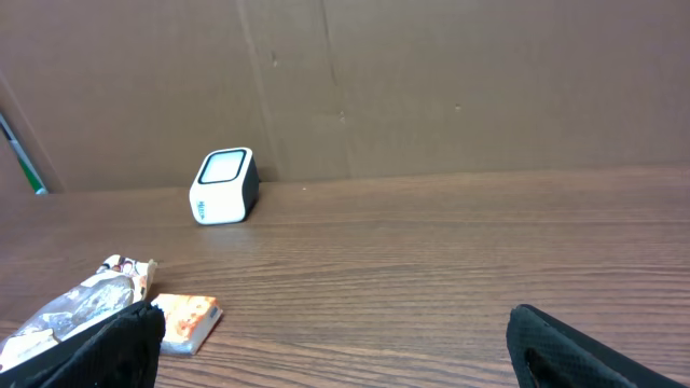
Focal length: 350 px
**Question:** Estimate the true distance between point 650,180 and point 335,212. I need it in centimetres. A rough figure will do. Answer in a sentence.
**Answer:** It's about 45 centimetres.

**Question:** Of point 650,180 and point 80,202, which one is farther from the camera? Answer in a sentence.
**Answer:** I'd go with point 80,202.

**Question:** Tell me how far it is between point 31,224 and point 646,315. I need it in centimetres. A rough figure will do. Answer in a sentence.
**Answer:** I'd say 97 centimetres.

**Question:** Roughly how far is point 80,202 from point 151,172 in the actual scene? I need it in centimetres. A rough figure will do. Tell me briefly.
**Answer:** ~17 centimetres

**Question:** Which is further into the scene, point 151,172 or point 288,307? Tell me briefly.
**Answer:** Point 151,172, I'd say.

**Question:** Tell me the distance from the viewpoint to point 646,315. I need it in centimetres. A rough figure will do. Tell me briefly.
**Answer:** About 29 centimetres from the camera.

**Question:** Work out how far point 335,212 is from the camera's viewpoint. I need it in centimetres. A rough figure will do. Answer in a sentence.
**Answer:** Point 335,212 sits about 54 centimetres away.

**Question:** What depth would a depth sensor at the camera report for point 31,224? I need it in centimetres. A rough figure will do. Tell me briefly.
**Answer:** 69 centimetres or so.

